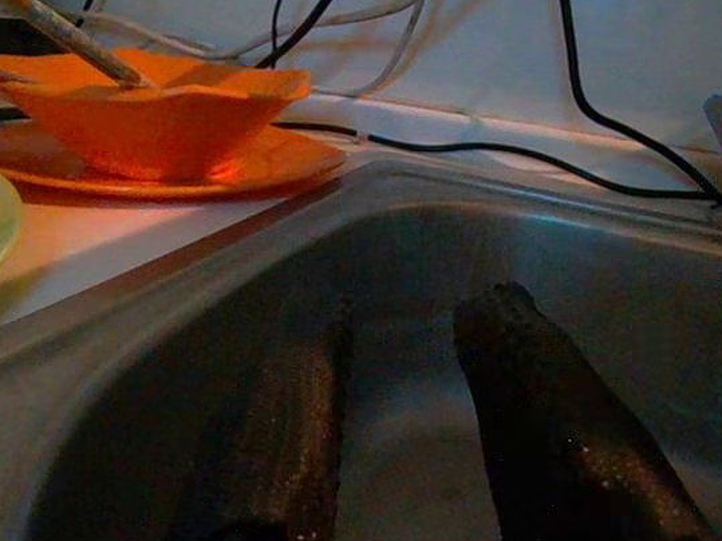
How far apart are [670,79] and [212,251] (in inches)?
13.73

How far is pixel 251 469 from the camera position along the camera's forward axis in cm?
5.9

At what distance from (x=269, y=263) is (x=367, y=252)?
0.292 feet

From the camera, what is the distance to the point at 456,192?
0.368 m

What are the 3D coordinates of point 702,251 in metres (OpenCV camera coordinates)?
(0.211, -0.012, 0.323)

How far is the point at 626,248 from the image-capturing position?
33.8 cm

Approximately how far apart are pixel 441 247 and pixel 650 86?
0.669 feet

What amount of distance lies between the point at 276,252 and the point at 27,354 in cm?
12.0

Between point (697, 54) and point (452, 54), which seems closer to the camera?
point (697, 54)

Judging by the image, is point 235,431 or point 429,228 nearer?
point 235,431

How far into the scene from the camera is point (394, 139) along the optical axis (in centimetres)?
46.6

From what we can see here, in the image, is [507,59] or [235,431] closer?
[235,431]

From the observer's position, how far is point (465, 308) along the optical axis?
0.330ft

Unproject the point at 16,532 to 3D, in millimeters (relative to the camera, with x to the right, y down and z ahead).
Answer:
(-73, 56, 117)

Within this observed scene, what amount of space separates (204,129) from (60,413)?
0.181 meters

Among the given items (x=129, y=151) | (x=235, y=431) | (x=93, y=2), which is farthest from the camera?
(x=93, y=2)

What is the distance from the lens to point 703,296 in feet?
1.073

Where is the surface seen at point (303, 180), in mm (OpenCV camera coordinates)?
(-37, -59, 347)

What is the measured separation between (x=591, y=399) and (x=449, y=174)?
1.106 ft

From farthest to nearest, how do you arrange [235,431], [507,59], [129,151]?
[507,59], [129,151], [235,431]

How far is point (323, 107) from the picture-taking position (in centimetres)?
48.9

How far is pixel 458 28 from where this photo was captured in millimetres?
423

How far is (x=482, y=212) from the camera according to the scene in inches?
14.11
